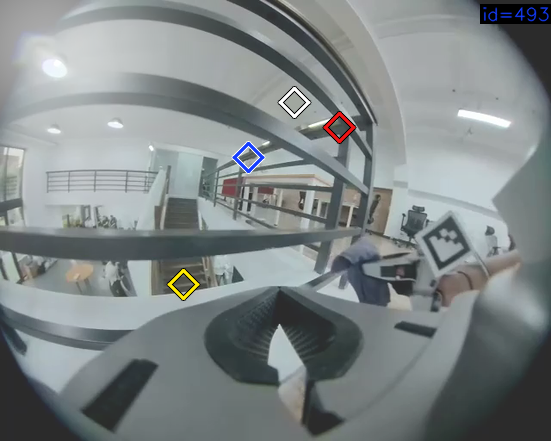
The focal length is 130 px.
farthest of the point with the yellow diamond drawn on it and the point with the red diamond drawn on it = point with the yellow diamond drawn on it
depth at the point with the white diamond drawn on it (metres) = 2.99
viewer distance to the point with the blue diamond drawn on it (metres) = 1.51
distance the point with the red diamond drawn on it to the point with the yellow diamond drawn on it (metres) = 4.27
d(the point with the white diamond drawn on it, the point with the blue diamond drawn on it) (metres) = 3.18
